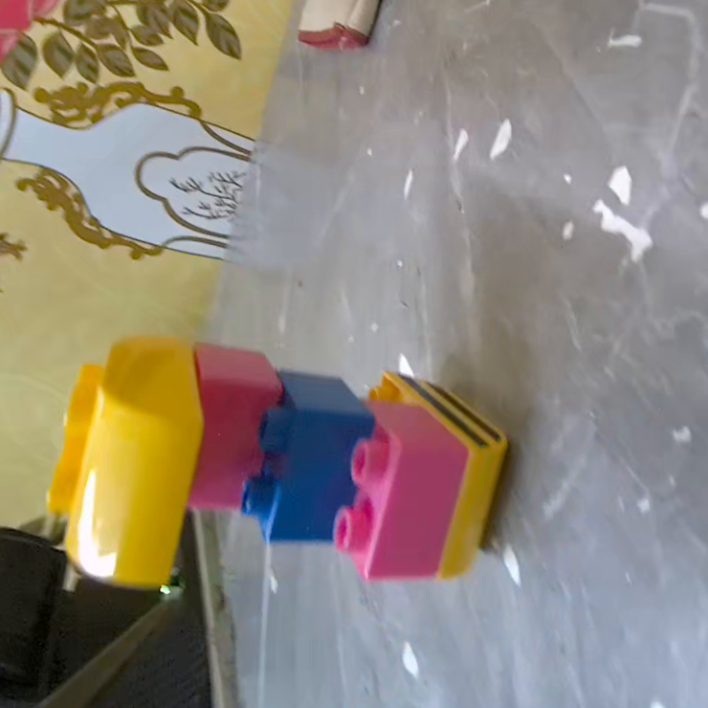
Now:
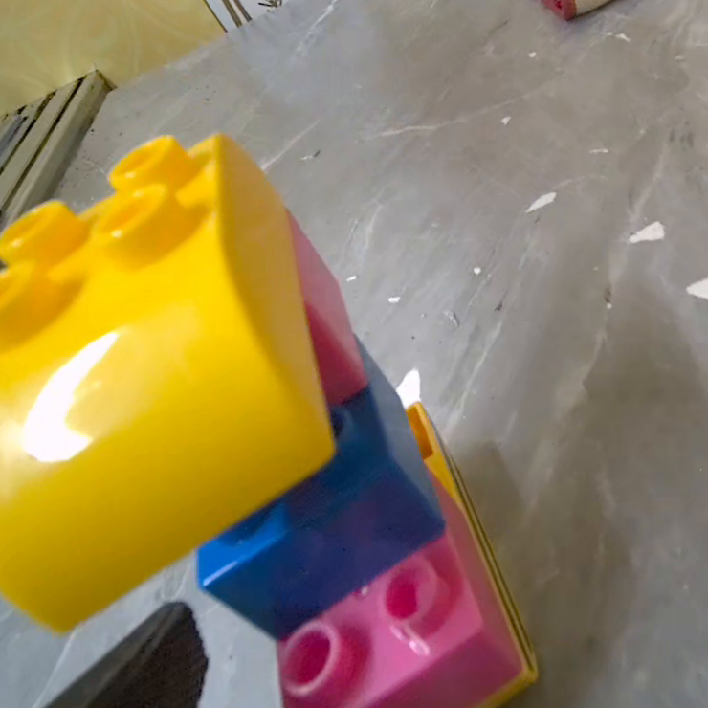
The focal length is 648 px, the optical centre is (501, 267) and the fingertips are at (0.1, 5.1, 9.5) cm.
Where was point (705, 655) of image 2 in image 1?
[575, 356]
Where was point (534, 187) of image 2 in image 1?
[401, 178]
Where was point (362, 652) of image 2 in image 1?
[368, 508]
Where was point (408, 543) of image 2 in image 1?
[356, 441]
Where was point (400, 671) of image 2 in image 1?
[383, 499]
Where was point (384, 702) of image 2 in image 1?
[385, 520]
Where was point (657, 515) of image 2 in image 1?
[529, 306]
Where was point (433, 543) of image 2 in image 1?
[373, 430]
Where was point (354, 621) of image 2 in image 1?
[361, 499]
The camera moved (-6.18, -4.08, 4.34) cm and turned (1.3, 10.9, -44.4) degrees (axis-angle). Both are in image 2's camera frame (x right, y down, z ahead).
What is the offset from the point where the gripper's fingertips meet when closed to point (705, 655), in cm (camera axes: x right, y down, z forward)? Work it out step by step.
In image 1: (575, 356)
Lens distortion: small
Corrected for the turn = (575, 356) rotated by (-1.3, -10.9, 44.4) degrees = (374, 351)
Disparity in x = 374 - 705 = -331 px
Pixels from centre = 374 - 501 = -127 px
Depth = (focal length · move right - pixels from centre · move ahead) / disparity = (648 · (-6.18) - (-127) · 4.34) / (-331) = (-4004.64 - (-551.18)) / (-331) = -3453.46 / (-331) = 10.4 cm
Right of the camera ≈ 3.3 cm
Down from the camera ≈ 5.8 cm
From the fingertips = (right, down, depth) - fingertips = (3.3, 5.8, 10.4) - (0.1, 5.1, 9.5) = (3.2, 0.7, 0.9) cm
Is that point where the fingertips would close? maybe
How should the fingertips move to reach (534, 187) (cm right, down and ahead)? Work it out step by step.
In image 1: (401, 178)
Lens distortion: small
Corrected for the turn = (401, 178) rotated by (-1.3, -10.9, 44.4) degrees = (373, 96)
Disparity in x = 373 - 534 = -161 px
Pixels from centre = 373 - 501 = -128 px
Depth = (focal length · move right - pixels from centre · move ahead) / disparity = (648 · (-6.18) - (-128) · 4.34) / (-161) = (-4004.64 - (-555.52)) / (-161) = -3449.12 / (-161) = 21.4 cm
Right of the camera = (x - centre x) · depth / focal length = (534 - 501) · 21.4 / 648 = 1.1 cm
Down from the camera = (y - centre y) · depth / focal length = (187 - 267) · 21.4 / 648 = -2.6 cm
From the fingertips = (right, down, depth) - fingertips = (1.1, -2.6, 21.4) - (0.1, 5.1, 9.5) = (1.0, -7.7, 11.9) cm
Is that point where the fingertips would close? no
